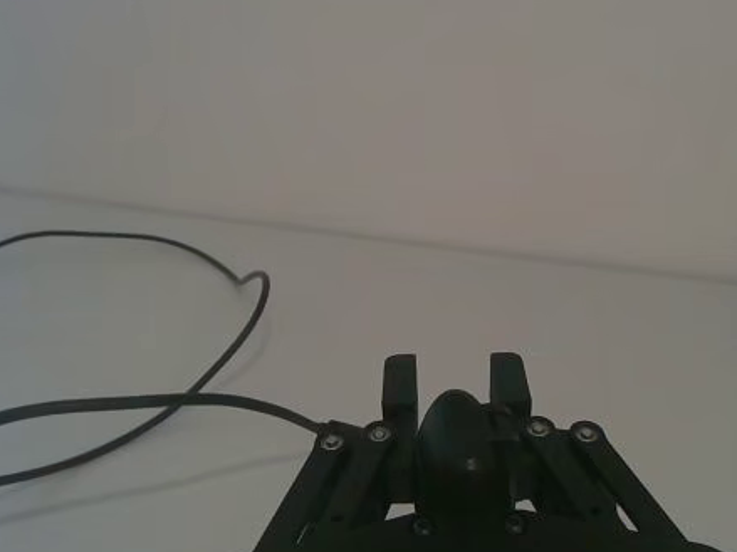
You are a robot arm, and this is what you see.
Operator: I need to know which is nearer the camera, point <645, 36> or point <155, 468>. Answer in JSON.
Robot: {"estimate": "point <155, 468>"}
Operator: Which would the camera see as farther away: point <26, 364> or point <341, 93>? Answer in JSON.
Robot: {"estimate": "point <341, 93>"}
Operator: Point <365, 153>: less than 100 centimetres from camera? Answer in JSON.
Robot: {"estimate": true}
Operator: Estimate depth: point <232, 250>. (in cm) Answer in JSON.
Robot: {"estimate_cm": 58.4}
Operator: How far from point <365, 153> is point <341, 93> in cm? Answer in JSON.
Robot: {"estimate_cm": 5.9}
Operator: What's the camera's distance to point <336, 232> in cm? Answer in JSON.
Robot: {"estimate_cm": 66.2}
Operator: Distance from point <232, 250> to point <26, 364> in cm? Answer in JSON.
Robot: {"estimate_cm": 18.8}
